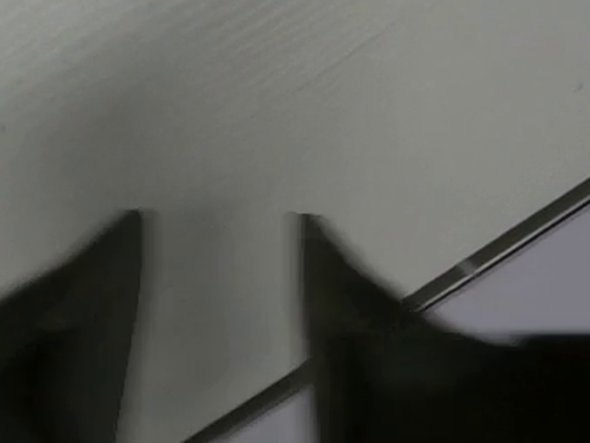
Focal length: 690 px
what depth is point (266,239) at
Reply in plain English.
I'd say 9.1 inches.

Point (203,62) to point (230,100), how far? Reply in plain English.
Best guess: 0.6 inches.

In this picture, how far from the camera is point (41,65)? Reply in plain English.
Looks like 7.3 inches.

